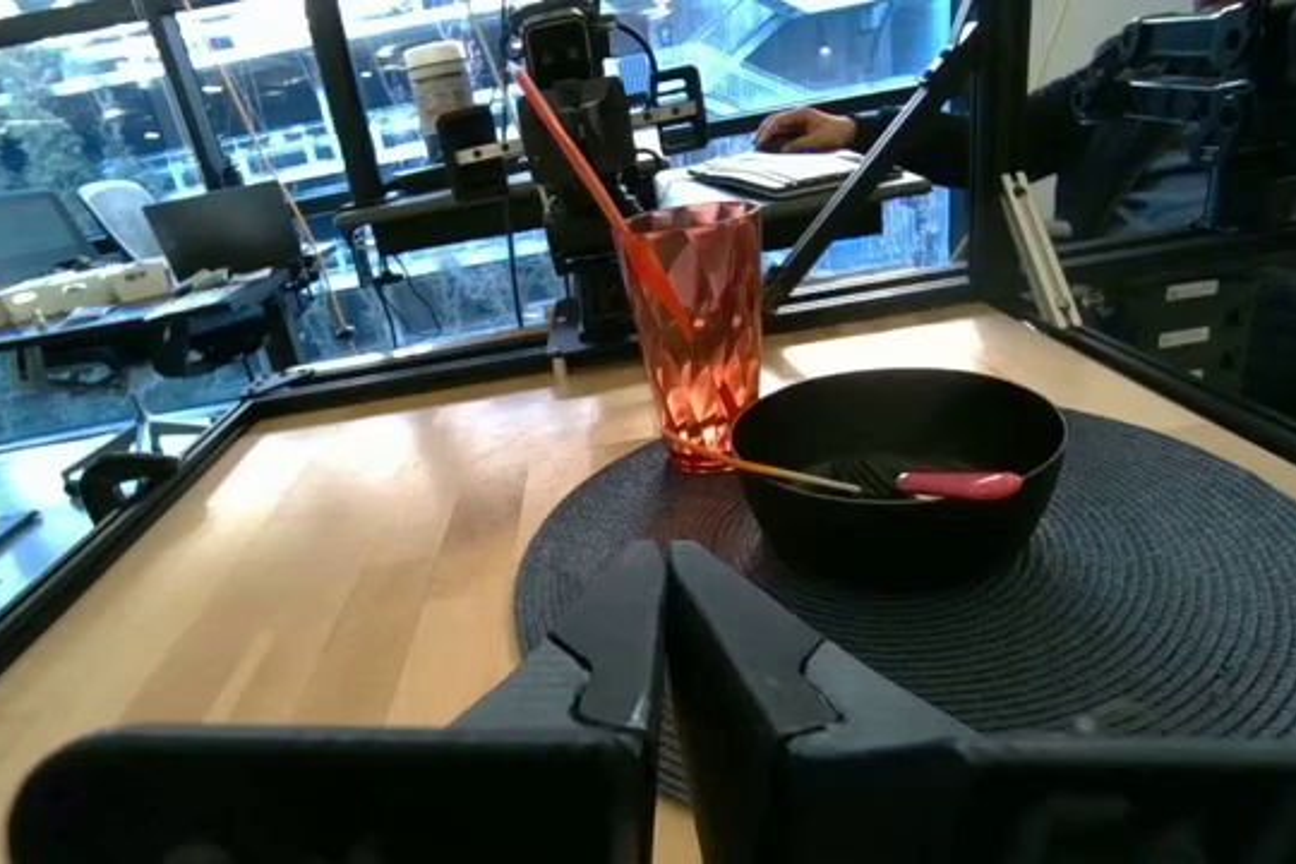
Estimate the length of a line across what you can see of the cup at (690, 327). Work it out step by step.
Actual size ≈ 17.1 cm
Endpoints: (690, 207), (690, 471)
Apparent size = 471 − 207 = 264 px
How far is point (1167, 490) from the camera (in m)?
0.399
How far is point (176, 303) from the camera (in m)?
2.090
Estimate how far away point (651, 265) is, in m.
0.464
